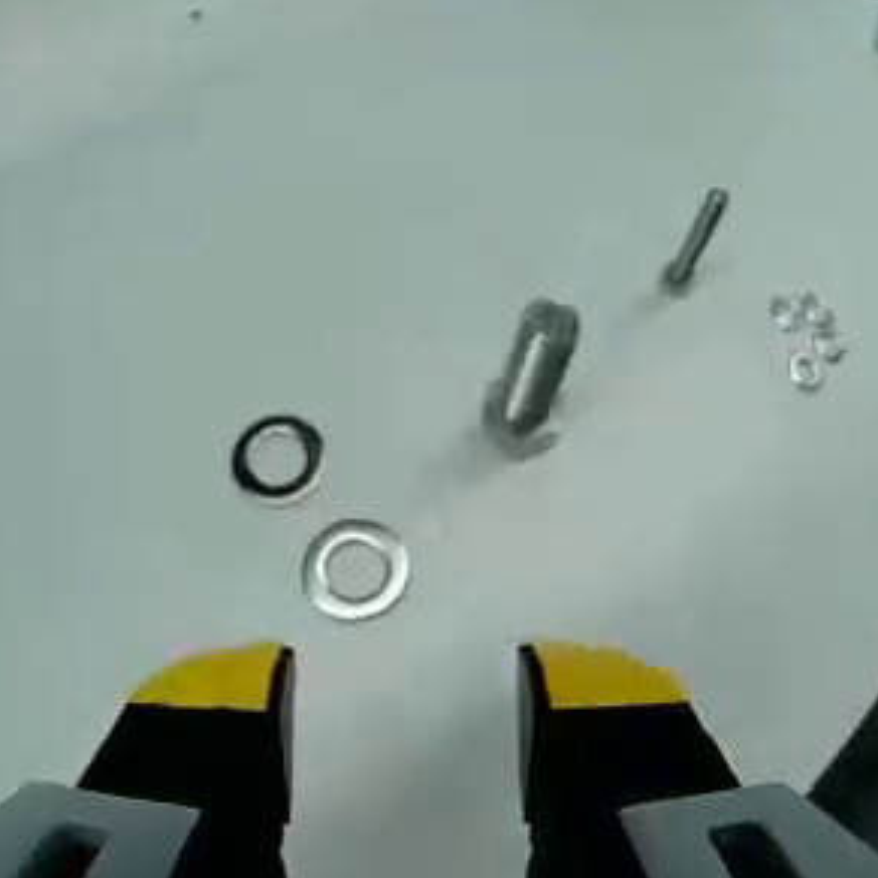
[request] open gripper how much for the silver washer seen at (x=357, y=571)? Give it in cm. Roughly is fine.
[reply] 4 centimetres
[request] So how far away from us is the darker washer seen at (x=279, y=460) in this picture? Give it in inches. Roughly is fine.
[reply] 9 inches
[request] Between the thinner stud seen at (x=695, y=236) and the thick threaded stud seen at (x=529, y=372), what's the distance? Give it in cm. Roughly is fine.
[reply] 11 centimetres
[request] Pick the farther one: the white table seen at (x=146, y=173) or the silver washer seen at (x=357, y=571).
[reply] the white table
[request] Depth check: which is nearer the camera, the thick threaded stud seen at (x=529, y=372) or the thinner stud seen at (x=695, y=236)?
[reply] the thick threaded stud
